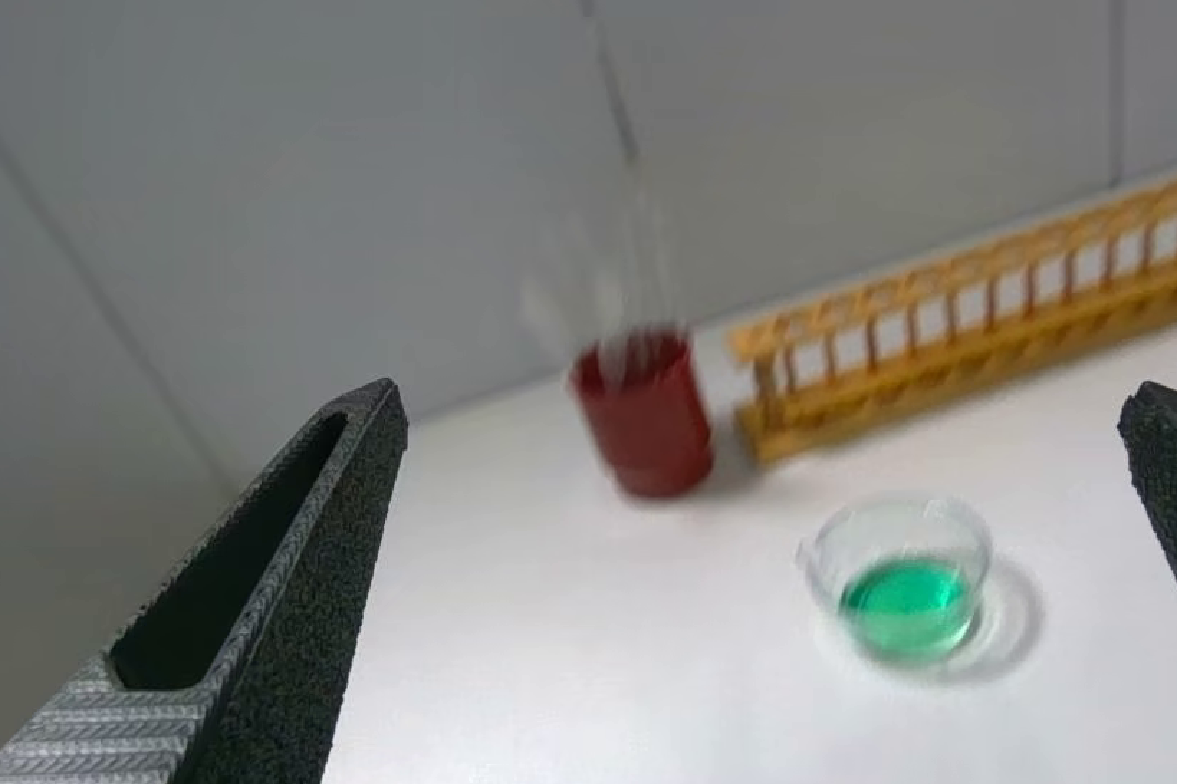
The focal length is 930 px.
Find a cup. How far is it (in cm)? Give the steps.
Pixel: (641, 411)
Endpoints: (623, 339), (663, 498)
Size in the image = √((663 − 623)² + (498 − 339)²) = 164 px
Actual size ≈ 10.6 cm
Distance = focal length × actual size ÷ size in the image = 930 × 10.6 ÷ 164 = 60.1 cm
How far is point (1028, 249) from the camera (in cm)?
56.2
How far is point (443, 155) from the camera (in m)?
0.672
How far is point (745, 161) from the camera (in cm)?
71.9
